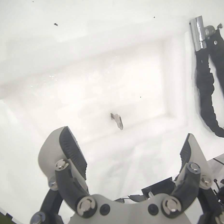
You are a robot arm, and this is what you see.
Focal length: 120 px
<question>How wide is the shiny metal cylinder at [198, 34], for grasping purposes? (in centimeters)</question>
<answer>2.1 cm.</answer>
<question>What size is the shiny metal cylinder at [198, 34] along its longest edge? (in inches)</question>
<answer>1.9 in.</answer>
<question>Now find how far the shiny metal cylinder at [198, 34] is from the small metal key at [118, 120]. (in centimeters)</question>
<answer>19.3 cm.</answer>
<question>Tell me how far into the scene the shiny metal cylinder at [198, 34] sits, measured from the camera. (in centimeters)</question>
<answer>17.7 cm.</answer>
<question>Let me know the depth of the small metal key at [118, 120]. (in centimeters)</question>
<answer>19.4 cm.</answer>
